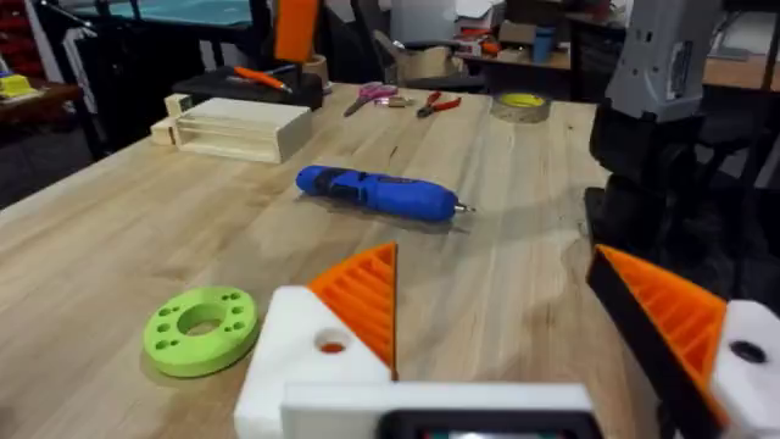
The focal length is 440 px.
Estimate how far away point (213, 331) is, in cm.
35.1
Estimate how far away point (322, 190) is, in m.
0.554
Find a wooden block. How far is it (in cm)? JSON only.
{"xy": [245, 129], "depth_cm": 65.8}
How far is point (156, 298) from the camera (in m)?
0.415
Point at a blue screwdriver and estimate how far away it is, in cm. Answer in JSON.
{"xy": [405, 196], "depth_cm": 50.4}
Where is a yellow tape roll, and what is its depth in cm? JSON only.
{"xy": [518, 107], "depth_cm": 79.3}
